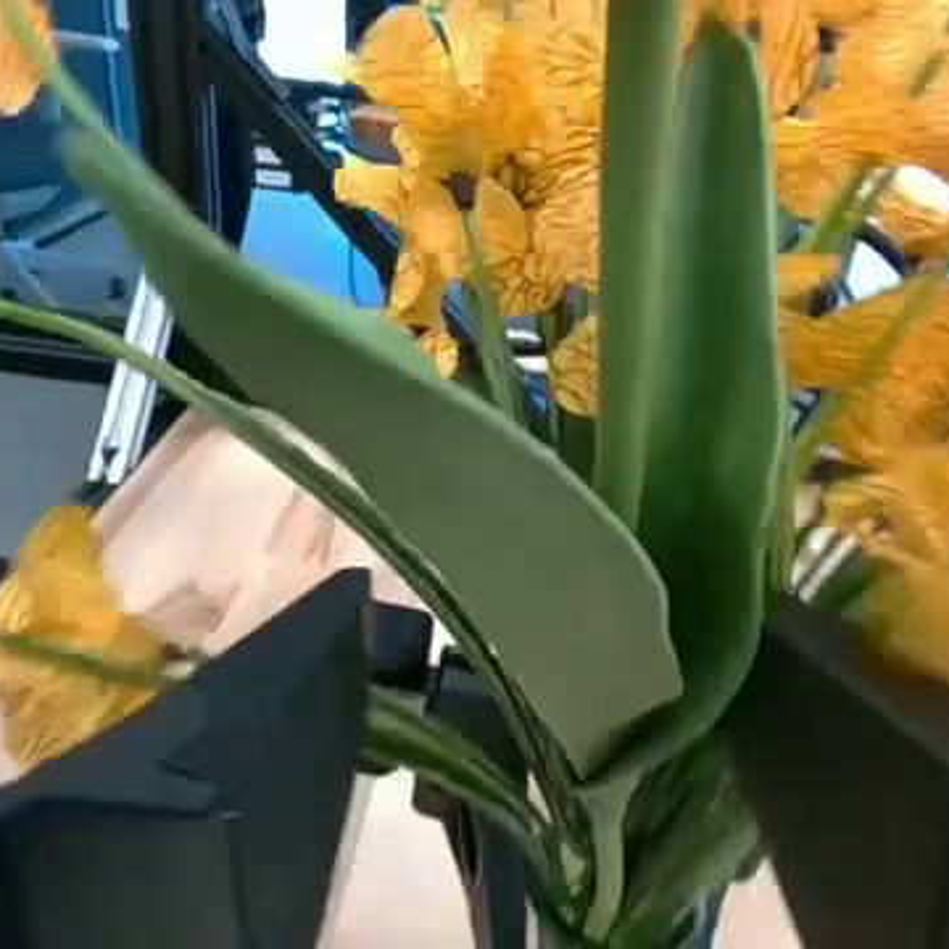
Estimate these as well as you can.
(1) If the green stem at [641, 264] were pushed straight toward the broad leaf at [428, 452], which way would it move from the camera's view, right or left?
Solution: left
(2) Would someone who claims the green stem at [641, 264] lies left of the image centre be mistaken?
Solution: yes
